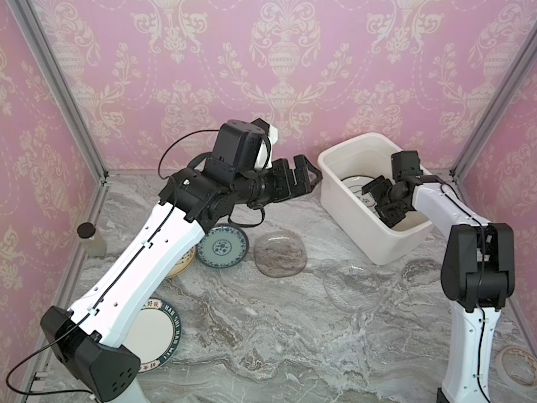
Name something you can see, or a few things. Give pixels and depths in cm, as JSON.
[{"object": "white plate green lettered rim", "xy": [156, 320], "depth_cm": 91.0}, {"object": "glass jar with black lid", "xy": [94, 246], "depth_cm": 98.3}, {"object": "clear glass oval plate", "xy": [283, 254], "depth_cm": 104.5}]
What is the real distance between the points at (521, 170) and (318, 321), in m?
0.674
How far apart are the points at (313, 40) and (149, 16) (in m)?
0.399
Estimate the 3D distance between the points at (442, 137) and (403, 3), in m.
0.466
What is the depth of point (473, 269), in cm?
59.4
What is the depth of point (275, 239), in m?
1.070
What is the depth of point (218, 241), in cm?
106.5
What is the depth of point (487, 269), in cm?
60.3
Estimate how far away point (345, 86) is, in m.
1.032
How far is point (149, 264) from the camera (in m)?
0.455
